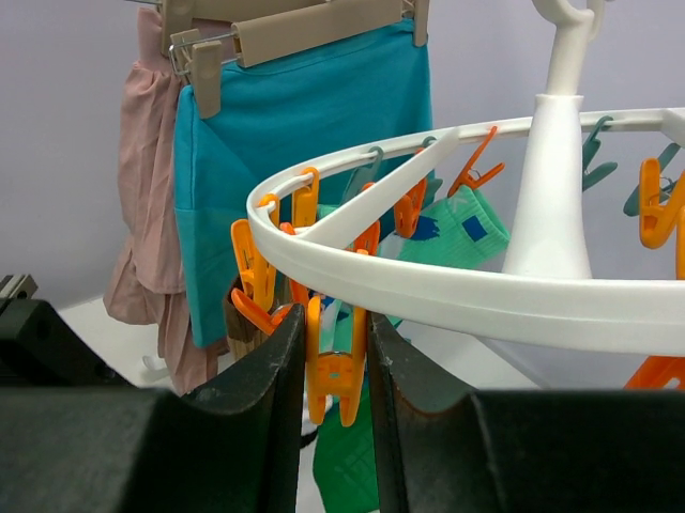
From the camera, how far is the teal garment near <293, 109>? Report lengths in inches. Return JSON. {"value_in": 13.7}
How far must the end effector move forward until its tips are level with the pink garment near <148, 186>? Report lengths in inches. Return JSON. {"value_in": 7.4}
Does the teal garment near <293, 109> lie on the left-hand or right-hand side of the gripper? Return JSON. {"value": "left"}
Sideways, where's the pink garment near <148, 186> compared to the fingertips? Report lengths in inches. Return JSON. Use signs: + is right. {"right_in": -6.1}
